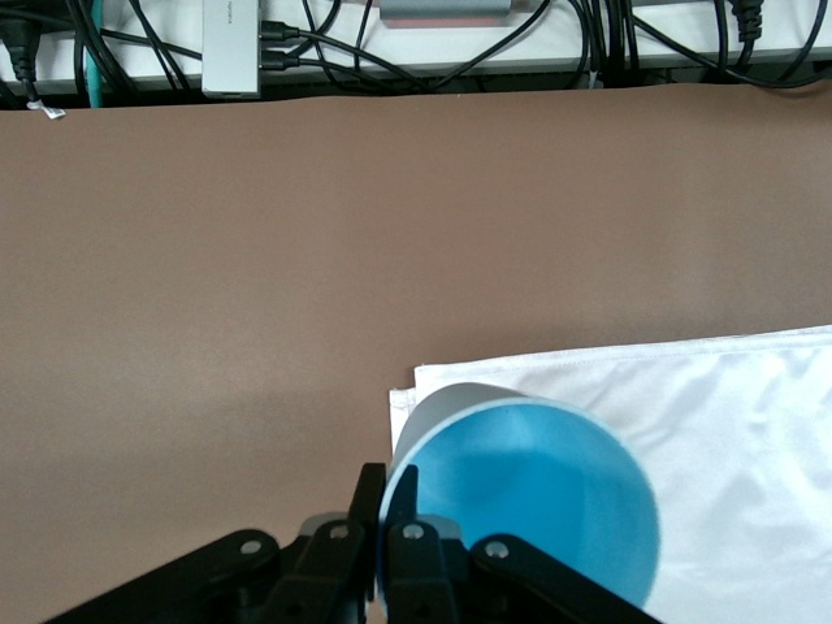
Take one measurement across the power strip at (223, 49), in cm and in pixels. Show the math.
Actual span ~ 4.1 cm
Edges: (202, 49), (260, 49)
Apparent span = 260 - 202 = 58 px
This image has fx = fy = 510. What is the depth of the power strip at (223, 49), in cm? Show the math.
Distance = focal length * actual span / apparent span = 510 * 4.1 / 58 = 36.1 cm
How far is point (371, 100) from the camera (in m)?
0.355
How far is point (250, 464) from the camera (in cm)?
32.7
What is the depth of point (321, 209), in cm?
34.6
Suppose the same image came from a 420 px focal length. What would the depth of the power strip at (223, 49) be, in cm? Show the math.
Distance = focal length * actual span / apparent span = 420 * 4.1 / 58 = 29.7 cm
